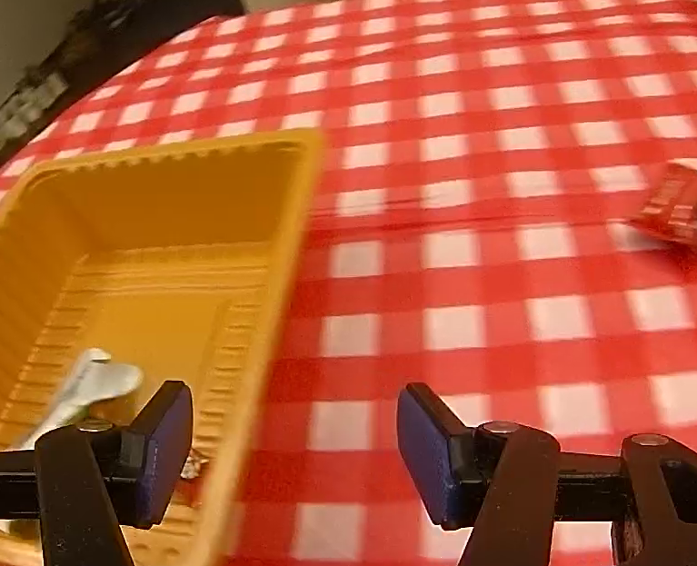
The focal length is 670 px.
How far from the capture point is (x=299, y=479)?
0.999 feet

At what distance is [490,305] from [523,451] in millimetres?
269

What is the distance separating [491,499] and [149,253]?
1.280 feet

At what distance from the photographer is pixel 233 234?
0.422 m

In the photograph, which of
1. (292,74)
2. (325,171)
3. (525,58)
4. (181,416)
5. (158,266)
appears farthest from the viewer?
(292,74)

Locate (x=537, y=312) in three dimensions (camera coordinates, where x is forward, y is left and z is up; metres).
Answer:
(0.345, -0.098, -0.016)

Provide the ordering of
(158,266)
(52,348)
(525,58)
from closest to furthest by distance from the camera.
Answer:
(52,348) → (158,266) → (525,58)

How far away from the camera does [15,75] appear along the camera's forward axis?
239.9 cm

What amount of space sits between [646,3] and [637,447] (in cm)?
60.0

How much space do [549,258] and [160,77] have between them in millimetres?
449

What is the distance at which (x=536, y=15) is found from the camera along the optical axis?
0.581 m

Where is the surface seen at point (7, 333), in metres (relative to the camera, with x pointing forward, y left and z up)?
(0.379, 0.207, -0.034)

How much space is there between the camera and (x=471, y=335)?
344mm

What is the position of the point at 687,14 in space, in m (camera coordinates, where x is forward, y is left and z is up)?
(0.535, -0.318, 0.239)

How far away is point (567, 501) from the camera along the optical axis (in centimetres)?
8.8

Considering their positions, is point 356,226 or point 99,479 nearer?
point 99,479

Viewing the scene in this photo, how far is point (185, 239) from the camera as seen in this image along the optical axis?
43.1 cm

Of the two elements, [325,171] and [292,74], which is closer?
[325,171]

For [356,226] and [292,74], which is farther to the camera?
[292,74]

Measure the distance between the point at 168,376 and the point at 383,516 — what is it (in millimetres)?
146

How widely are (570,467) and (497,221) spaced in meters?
0.317

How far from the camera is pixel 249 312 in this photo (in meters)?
0.384

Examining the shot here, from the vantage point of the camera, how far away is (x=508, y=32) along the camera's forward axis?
563 millimetres
